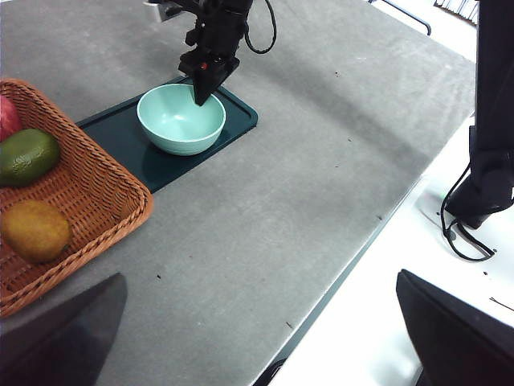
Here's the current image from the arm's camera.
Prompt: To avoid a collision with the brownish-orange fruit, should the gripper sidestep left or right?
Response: right

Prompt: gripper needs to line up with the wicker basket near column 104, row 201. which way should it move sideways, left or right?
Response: left

